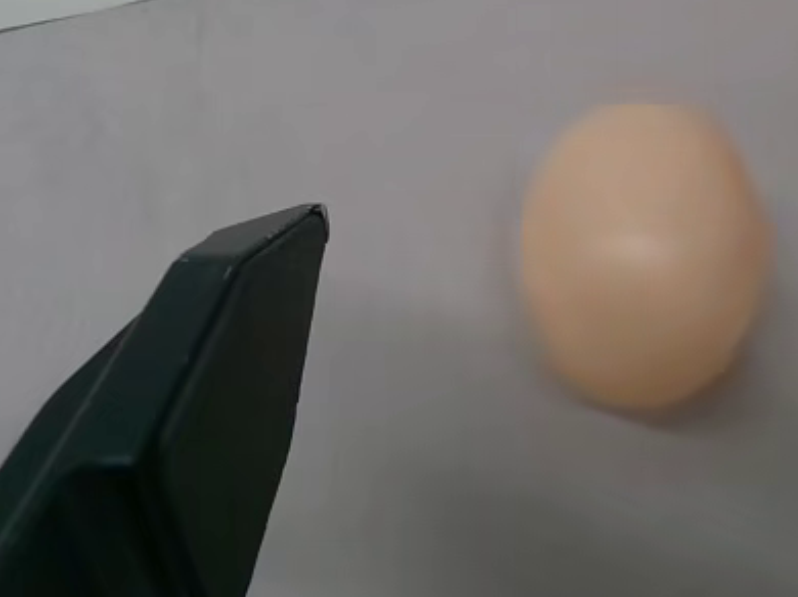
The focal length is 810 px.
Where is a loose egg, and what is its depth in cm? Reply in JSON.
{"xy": [645, 252], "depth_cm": 11.6}
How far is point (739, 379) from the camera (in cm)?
13.1
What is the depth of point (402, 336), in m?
0.137
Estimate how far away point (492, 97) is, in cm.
16.9
